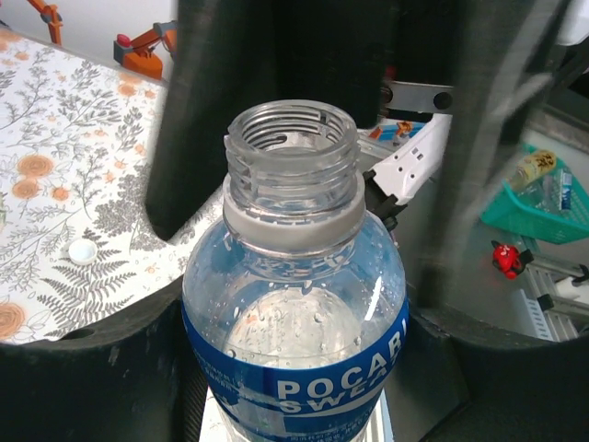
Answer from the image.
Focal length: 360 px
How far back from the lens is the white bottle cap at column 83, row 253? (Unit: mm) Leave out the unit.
447

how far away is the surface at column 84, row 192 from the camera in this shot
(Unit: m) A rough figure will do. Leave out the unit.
0.49

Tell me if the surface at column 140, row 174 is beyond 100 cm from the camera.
No.

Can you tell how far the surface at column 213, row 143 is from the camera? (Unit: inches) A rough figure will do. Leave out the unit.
4

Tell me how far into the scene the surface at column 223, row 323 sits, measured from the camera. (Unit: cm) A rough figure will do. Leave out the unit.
8

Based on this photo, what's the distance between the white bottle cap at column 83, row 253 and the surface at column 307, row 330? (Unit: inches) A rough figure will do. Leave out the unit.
18

